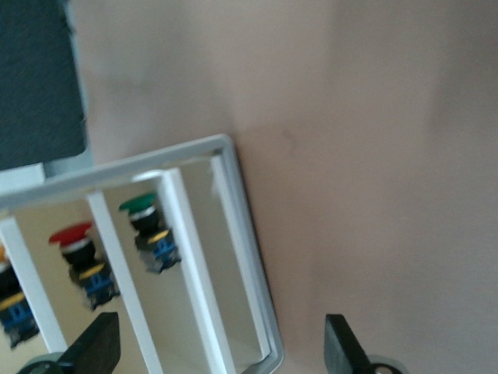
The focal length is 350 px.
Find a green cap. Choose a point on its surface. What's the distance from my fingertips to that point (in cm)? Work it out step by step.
Where the fingertips would meet: pixel (222, 333), depth ≈ 16.4 cm
Green cap: pixel (142, 202), depth ≈ 34.4 cm
Forward = object depth − fingertip depth = 34.4 − 16.4 = 18.0 cm
Right of the fingertips ≈ -9.0 cm
Down from the fingertips ≈ -6.1 cm
Straight-line distance = √(forward² + right² + down²) = √(18.0² + (-9.0)² + (-6.1)²) = 21.0 cm
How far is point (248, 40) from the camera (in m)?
0.327
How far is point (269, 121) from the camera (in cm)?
33.6
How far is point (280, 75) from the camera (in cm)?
31.2
